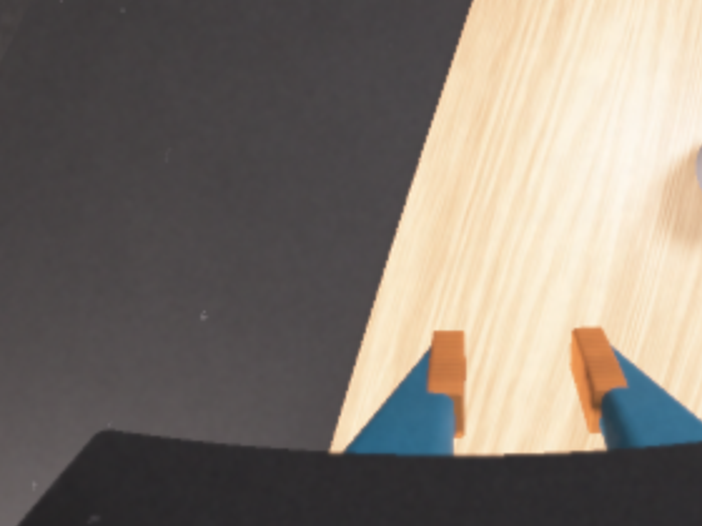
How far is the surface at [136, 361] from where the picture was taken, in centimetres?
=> 34.3 cm
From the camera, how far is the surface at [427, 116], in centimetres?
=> 31.5 cm
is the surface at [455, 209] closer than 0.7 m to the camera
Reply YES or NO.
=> YES
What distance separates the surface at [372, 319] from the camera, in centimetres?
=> 31.5 cm
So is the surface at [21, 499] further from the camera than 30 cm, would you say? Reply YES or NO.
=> YES
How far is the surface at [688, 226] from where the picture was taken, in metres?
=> 0.284 m
